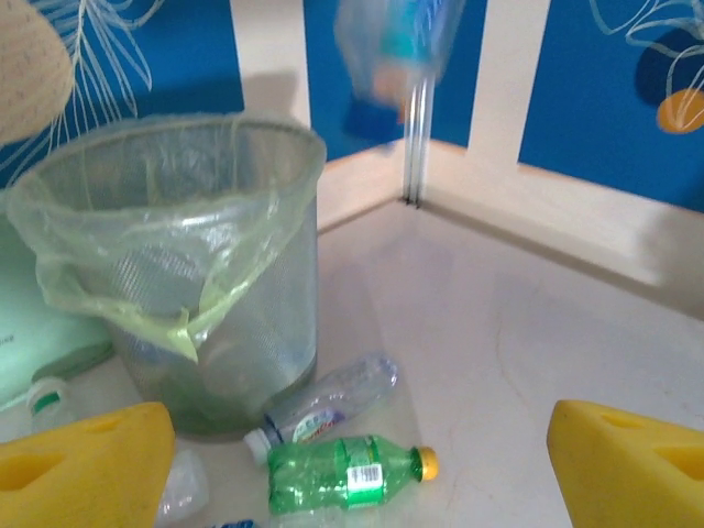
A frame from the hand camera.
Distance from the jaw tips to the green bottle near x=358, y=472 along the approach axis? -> 0.192 meters
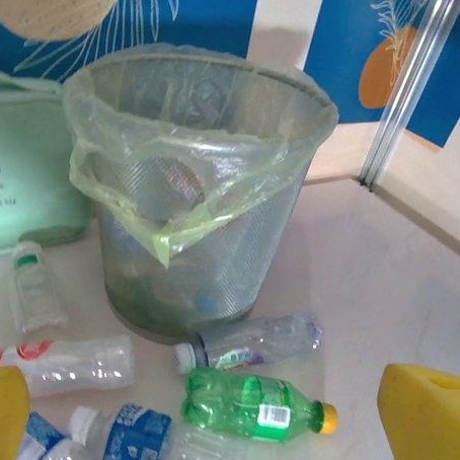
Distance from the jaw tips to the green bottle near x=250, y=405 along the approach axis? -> 0.205 meters
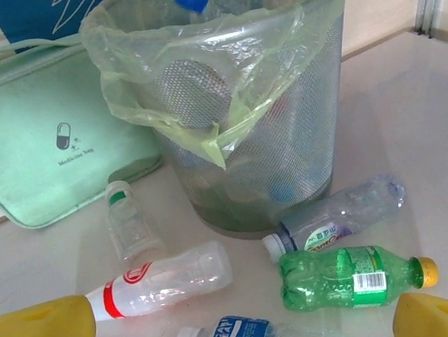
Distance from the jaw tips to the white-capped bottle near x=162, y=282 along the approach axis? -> 0.229 meters
